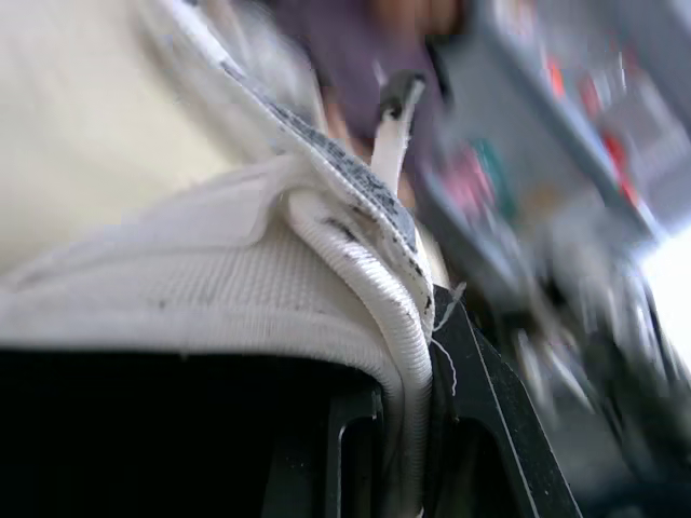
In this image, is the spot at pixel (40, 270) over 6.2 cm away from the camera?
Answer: Yes.
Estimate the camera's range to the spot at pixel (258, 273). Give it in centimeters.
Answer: 6.5
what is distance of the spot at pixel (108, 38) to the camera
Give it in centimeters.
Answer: 32.4
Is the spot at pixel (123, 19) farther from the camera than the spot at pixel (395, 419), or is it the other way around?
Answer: spot at pixel (123, 19)
